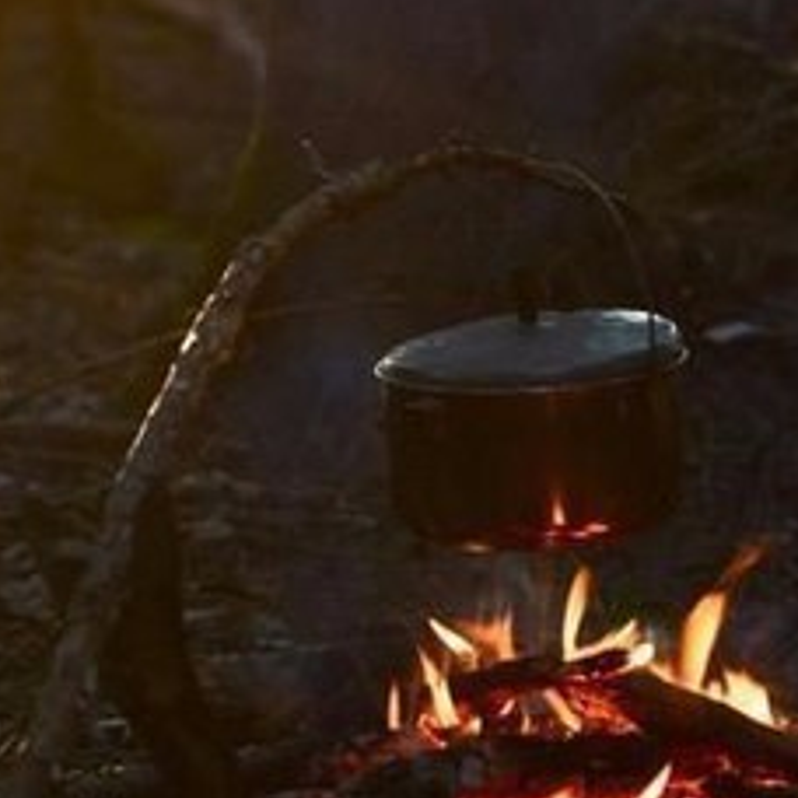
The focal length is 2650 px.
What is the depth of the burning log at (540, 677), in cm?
531.6
